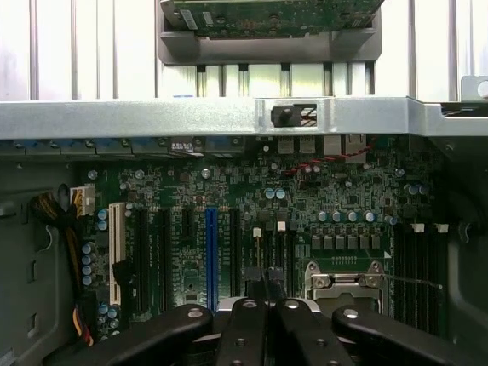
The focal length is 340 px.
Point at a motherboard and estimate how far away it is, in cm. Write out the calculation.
Pixel: (186, 223)
Opposite edges: (83, 238), (446, 234)
Span in pixels = √((446 - 83)² + (238 - 234)²) = 363 px
True span ≈ 32.1 cm
Distance = focal length × true span / span in pixels = 340 × 32.1 / 363 = 30.1 cm
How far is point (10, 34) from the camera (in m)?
0.31
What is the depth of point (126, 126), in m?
0.14
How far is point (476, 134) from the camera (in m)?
0.16
